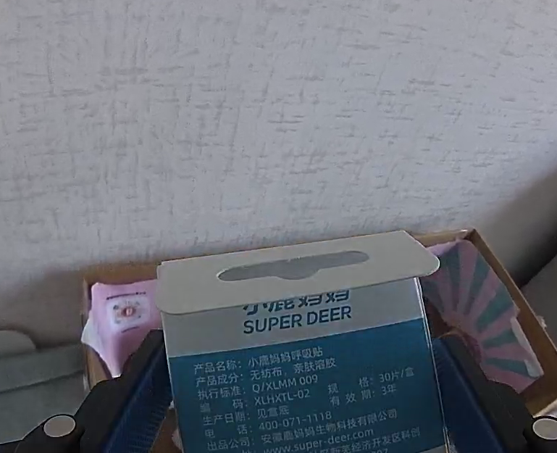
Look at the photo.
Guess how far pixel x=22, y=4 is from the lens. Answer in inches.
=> roughly 5.1in
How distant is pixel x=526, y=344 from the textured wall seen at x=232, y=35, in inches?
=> roughly 11.3in
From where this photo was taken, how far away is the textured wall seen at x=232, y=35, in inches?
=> roughly 6.7in
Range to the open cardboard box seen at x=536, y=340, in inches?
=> roughly 11.3in
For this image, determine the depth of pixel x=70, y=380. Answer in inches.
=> roughly 11.5in
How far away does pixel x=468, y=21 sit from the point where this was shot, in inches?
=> roughly 7.7in
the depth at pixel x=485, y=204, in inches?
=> roughly 13.4in
